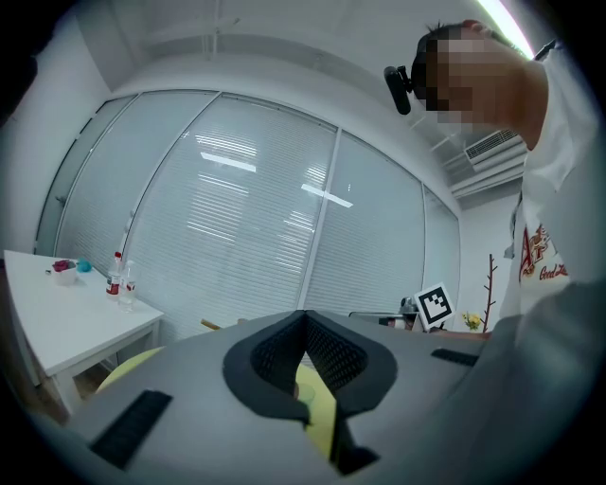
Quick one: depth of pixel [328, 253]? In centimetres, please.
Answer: Around 83.6 cm.
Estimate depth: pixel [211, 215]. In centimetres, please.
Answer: Around 69.1 cm.
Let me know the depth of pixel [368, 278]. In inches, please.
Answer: Around 34.9 in.
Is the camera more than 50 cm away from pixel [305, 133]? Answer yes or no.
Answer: Yes.
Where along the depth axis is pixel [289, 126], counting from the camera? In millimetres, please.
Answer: Around 913 mm.
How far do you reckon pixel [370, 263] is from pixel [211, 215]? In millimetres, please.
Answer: Around 1019 mm.
